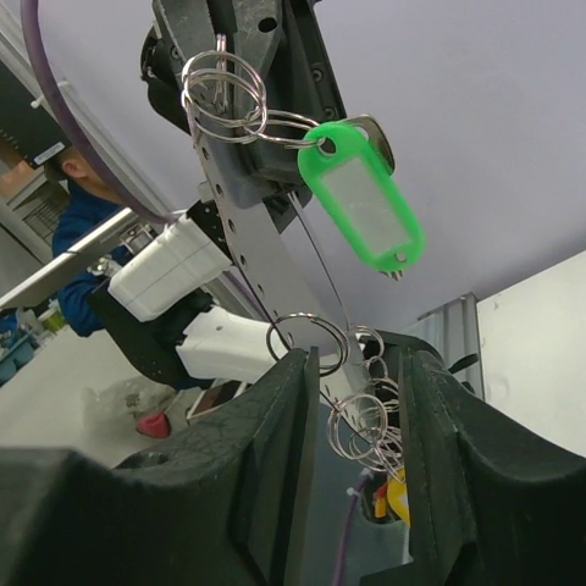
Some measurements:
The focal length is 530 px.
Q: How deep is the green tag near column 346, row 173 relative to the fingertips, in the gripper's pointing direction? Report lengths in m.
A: The green tag near column 346, row 173 is 0.034m ahead.
